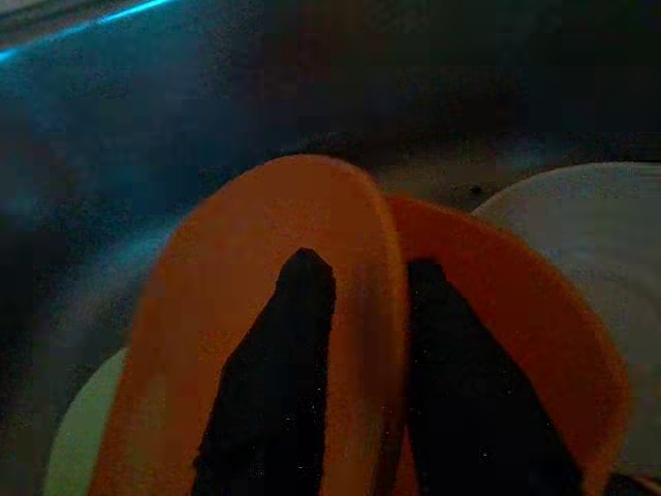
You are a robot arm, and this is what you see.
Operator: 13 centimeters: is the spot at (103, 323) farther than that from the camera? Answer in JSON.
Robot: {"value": true}
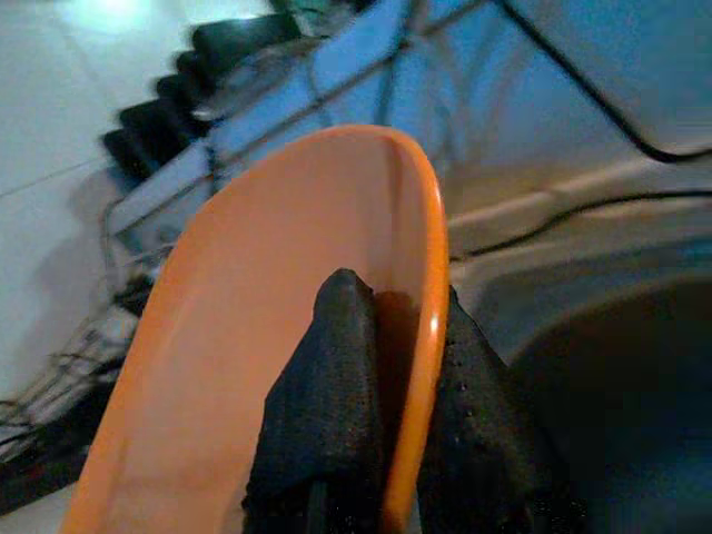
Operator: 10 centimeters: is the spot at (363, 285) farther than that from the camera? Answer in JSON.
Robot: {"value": false}
